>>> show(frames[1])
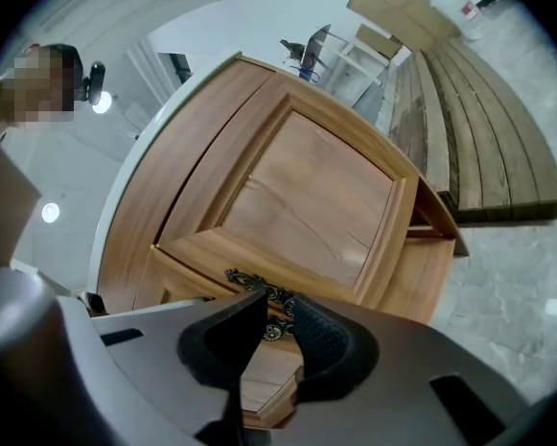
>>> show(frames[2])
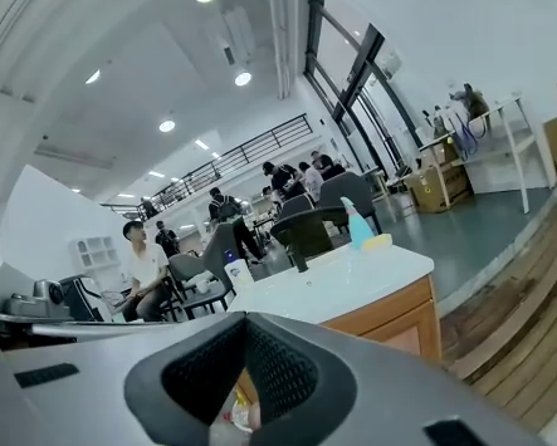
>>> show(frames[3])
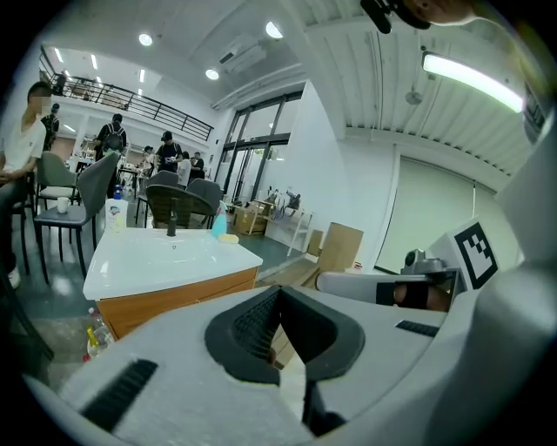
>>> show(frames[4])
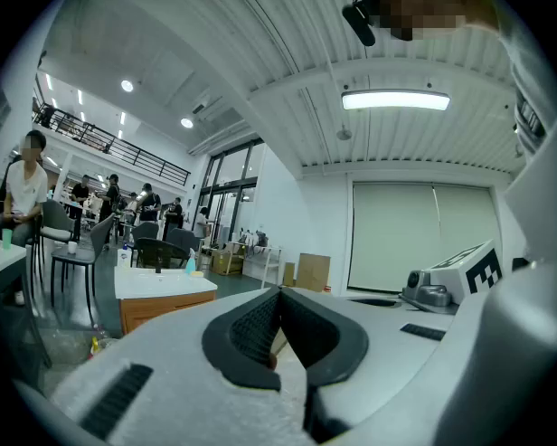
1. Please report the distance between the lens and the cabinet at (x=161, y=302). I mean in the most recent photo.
The camera is 52 centimetres from the cabinet at (x=161, y=302).
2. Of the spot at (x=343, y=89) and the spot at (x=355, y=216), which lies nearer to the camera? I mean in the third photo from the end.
the spot at (x=355, y=216)
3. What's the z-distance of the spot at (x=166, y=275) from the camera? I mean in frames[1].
Depth: 13 centimetres.
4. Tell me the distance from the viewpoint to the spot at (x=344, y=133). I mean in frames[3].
207 centimetres or so.
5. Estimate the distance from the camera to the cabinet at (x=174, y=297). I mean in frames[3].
Somewhere near 28 centimetres.
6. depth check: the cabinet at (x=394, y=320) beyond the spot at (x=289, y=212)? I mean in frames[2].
Nope.
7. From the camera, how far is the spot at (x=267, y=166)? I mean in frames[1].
Estimated at 16 centimetres.
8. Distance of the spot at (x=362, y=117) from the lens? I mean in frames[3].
The camera is 167 centimetres from the spot at (x=362, y=117).
